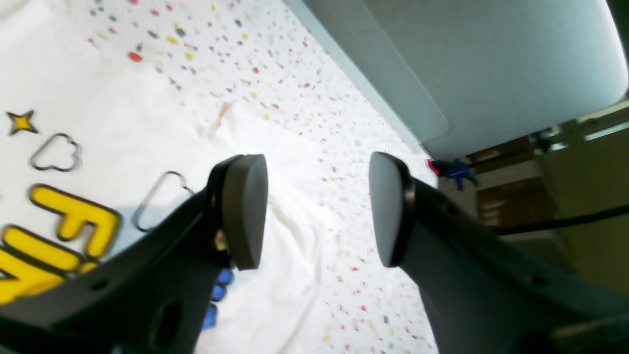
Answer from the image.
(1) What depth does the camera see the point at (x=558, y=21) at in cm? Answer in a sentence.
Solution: The point at (x=558, y=21) has a depth from the camera of 49.3 cm.
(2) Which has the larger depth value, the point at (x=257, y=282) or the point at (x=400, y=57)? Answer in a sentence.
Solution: Between the point at (x=257, y=282) and the point at (x=400, y=57), the more distant from the lens is the point at (x=400, y=57).
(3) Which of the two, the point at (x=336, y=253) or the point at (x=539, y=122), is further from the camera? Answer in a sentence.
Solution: Out of the point at (x=336, y=253) and the point at (x=539, y=122), the one further from the camera is the point at (x=539, y=122).
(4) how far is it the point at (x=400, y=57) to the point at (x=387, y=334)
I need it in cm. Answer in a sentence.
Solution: Measured point to point, the point at (x=400, y=57) and the point at (x=387, y=334) are 57.2 cm apart.
